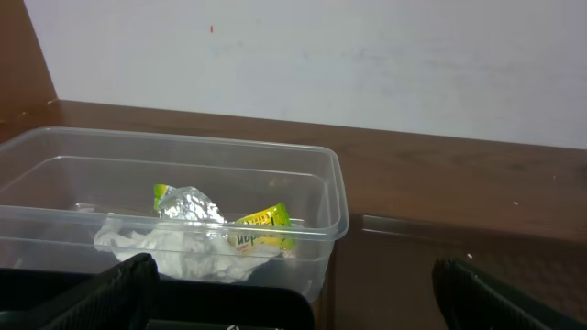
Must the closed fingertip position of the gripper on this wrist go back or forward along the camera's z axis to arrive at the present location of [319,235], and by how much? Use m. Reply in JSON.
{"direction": "forward", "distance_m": 0.123}

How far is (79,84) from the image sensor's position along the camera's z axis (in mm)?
613

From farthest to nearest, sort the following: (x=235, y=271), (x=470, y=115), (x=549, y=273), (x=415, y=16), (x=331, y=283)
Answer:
1. (x=470, y=115)
2. (x=415, y=16)
3. (x=549, y=273)
4. (x=331, y=283)
5. (x=235, y=271)

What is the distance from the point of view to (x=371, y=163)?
0.492 metres

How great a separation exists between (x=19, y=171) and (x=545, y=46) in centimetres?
76.7

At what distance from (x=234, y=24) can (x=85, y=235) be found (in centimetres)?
43.1

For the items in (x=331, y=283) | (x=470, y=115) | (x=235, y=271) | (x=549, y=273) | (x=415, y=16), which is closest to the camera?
(x=235, y=271)

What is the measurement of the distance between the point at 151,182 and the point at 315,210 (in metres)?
0.195

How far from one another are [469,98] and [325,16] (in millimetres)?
311

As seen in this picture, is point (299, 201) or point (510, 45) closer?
point (299, 201)

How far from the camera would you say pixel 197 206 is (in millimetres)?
308

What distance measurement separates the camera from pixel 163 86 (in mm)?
600

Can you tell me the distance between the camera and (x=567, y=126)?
573 mm

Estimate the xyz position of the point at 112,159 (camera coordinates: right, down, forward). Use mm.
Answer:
(-209, -7, 337)

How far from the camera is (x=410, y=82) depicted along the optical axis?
557 mm

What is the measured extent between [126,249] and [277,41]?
0.434 meters

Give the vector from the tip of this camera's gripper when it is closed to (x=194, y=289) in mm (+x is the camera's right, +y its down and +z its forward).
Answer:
(-74, 58, 125)

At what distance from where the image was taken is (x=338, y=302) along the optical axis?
26.8cm

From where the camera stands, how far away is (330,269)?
0.982 ft

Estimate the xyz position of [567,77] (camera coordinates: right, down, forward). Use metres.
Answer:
(0.487, -0.159, 0.529)

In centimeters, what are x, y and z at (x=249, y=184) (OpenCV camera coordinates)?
(-5.4, 2.2, 34.3)

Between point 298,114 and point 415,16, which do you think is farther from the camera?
point 298,114

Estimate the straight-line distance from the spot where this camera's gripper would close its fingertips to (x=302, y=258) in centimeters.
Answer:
15.3

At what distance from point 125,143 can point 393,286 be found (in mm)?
318

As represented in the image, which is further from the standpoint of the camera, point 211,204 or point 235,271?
point 211,204

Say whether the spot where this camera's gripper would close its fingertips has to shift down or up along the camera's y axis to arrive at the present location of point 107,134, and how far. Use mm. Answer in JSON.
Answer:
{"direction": "up", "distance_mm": 68}

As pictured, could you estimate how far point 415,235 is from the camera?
349mm
